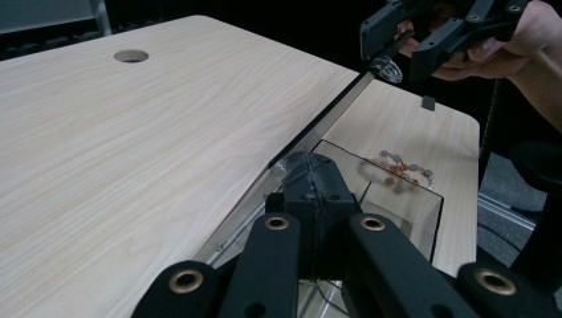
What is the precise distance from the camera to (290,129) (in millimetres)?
367

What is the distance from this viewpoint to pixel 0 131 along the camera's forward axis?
0.947ft

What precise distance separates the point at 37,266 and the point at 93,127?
0.532 feet

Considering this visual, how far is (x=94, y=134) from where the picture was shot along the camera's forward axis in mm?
306

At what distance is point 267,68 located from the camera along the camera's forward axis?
48.5 cm

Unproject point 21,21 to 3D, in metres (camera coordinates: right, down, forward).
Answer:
(-1.212, -0.643, 1.340)

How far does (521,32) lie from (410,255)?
25.6 centimetres

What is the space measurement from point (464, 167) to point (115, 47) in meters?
0.547

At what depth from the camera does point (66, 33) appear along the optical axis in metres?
1.678

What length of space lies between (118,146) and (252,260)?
0.955ft

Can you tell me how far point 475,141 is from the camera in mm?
420

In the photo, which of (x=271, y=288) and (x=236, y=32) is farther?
(x=236, y=32)

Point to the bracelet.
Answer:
[400,170]

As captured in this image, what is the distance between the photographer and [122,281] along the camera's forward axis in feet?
0.661

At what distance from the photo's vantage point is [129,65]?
42.4 centimetres

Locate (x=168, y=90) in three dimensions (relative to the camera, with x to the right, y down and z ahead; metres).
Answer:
(-0.153, -0.093, 0.391)

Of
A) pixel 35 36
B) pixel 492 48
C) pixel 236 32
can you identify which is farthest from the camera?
pixel 35 36

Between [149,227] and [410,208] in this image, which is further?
[410,208]
